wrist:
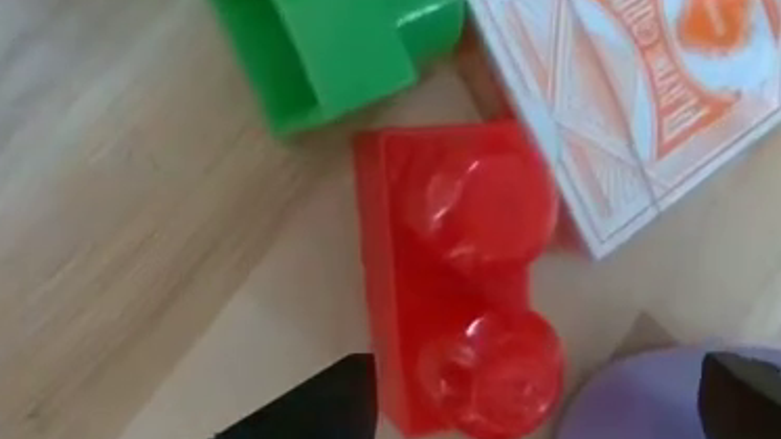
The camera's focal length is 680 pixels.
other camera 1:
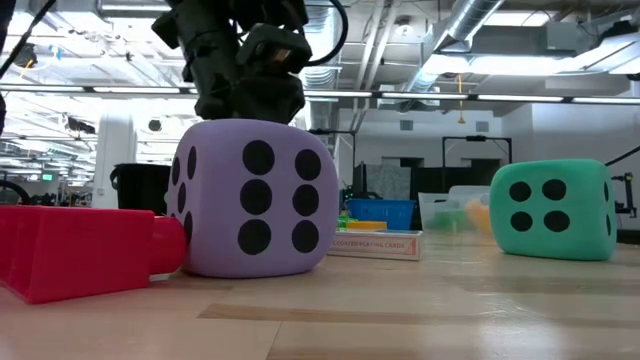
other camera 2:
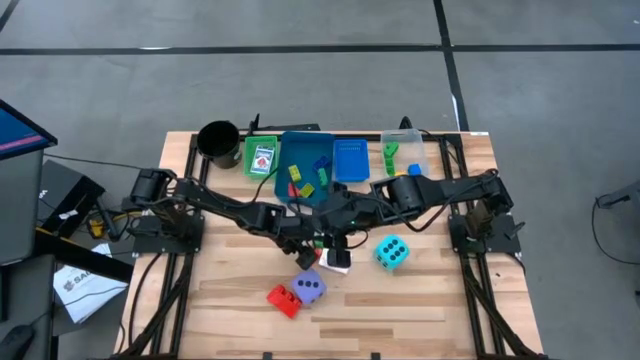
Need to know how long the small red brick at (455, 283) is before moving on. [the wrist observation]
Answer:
approximately 2.3 inches
